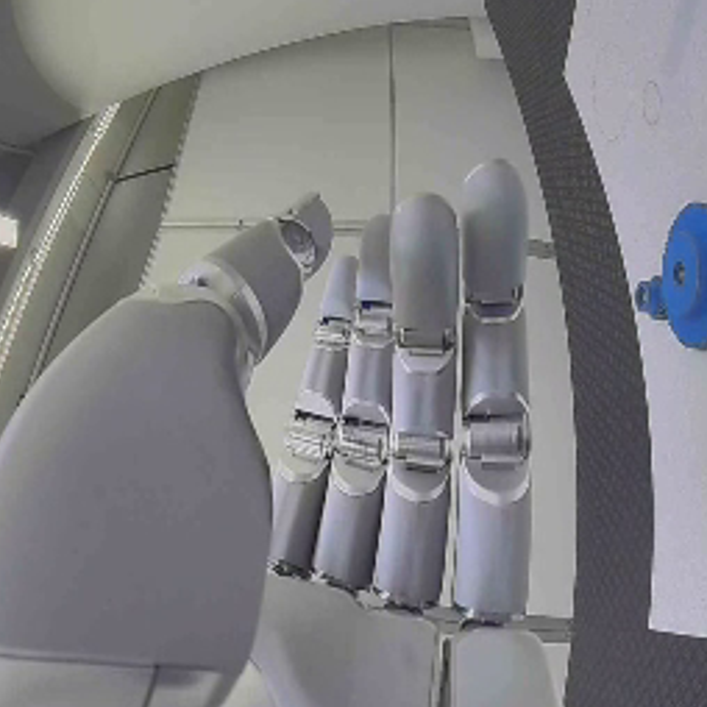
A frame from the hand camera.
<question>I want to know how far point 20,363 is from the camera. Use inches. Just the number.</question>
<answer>48.3</answer>
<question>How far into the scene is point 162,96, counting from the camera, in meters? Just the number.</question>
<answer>1.904</answer>
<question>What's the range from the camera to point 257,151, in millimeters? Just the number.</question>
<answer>1405</answer>
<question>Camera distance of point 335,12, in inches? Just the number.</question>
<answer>49.8</answer>
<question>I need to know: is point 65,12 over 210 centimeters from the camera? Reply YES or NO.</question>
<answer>NO</answer>
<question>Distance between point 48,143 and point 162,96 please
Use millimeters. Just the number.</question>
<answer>745</answer>
